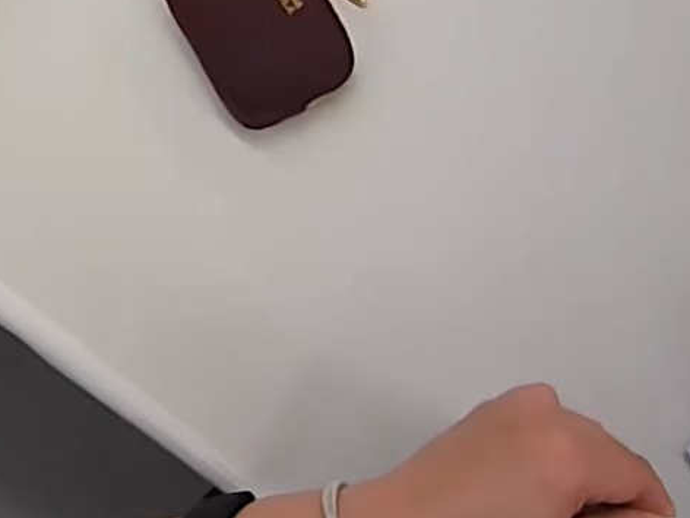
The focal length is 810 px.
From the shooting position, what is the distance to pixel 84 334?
1.581 feet

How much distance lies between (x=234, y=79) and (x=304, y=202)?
0.081 m

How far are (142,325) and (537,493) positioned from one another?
0.937 feet

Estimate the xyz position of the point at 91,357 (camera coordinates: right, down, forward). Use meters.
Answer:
(-0.144, 0.058, 0.480)

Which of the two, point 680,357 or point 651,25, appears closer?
point 680,357

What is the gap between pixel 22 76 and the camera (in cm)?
50.7

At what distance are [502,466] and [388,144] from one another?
287 millimetres

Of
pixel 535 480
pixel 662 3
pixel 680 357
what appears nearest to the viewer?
pixel 535 480

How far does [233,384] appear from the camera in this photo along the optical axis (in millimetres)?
477

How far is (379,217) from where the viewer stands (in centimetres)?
51.1

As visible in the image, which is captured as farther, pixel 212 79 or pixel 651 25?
pixel 651 25

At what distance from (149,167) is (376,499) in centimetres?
27.3

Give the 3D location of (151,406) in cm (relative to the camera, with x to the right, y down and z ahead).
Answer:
(-11.0, 8.5, 47.3)

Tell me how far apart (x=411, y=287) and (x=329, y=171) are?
0.087 metres

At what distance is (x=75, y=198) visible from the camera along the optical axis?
19.32 inches

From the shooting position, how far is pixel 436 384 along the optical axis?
0.492 metres

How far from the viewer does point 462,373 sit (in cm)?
49.7

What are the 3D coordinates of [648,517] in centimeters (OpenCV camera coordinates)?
(11.7, 10.0, 29.9)

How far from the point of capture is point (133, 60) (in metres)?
0.495

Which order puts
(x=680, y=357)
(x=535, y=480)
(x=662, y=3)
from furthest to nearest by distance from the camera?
(x=662, y=3), (x=680, y=357), (x=535, y=480)

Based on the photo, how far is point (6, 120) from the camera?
50.4cm

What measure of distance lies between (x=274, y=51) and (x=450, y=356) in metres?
0.210
